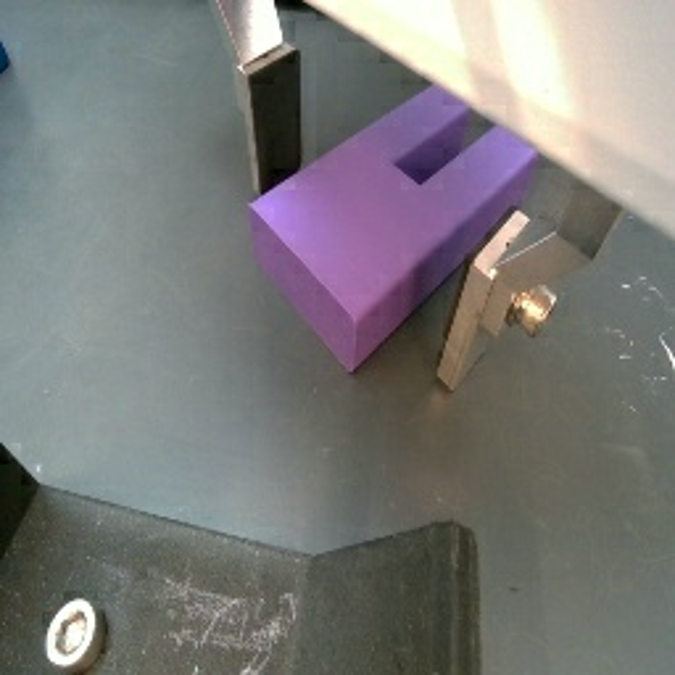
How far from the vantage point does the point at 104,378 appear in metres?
0.13

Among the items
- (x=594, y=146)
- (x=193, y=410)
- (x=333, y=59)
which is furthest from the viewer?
(x=333, y=59)

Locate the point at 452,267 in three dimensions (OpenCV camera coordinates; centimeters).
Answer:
(4.4, -1.9, 14.7)

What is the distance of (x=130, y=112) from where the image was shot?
7.93 inches

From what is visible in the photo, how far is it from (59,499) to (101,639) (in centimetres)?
3.0

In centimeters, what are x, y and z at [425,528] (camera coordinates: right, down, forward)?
(1.7, 2.5, 7.4)

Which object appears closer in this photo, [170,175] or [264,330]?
[264,330]

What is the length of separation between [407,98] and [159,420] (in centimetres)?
17.1

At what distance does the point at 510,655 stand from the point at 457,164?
0.12m

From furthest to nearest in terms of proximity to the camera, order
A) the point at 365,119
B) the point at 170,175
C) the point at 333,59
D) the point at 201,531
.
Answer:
the point at 333,59, the point at 365,119, the point at 170,175, the point at 201,531

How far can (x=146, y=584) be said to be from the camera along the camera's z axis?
9.3 centimetres

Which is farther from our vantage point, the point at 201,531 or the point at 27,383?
the point at 27,383

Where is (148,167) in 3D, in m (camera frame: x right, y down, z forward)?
(-0.079, -0.057, 0.180)

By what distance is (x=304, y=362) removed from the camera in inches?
5.20

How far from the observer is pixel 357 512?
10.9cm

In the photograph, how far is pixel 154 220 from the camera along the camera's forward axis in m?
0.16

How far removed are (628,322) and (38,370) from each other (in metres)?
0.20

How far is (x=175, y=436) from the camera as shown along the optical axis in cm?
11.8

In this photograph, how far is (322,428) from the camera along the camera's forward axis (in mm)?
121

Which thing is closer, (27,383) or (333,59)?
(27,383)

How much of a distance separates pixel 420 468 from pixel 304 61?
18.9 centimetres

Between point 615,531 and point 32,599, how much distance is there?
0.14 metres

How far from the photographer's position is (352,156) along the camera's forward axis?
152 mm
